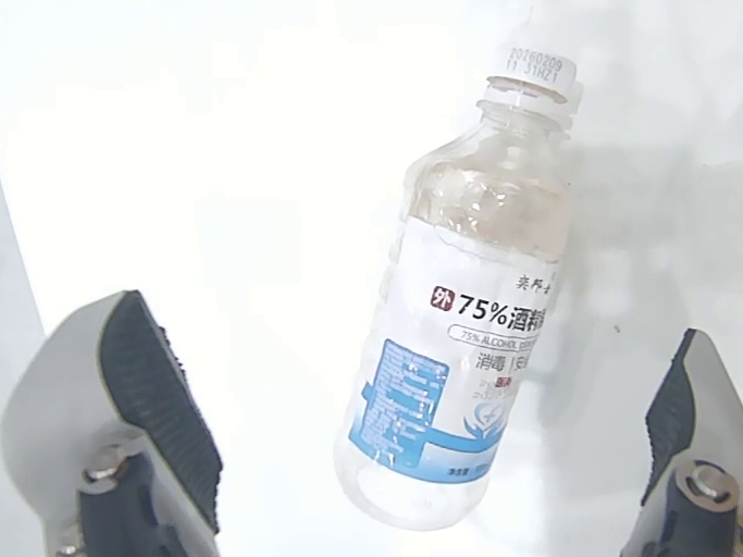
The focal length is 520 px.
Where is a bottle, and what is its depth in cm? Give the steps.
Location: (469, 282)
Edge pixels: (404, 527), (530, 48)
Span in the image = sqrt((530 - 404)**2 + (527 - 48)**2) = 495 px
Physical span ~ 17.3 cm
Distance from the camera = focal length * physical span / span in the image = 520 * 17.3 / 495 = 18.2 cm
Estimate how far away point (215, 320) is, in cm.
26.1
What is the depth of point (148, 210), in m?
0.251
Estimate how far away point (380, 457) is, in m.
0.191
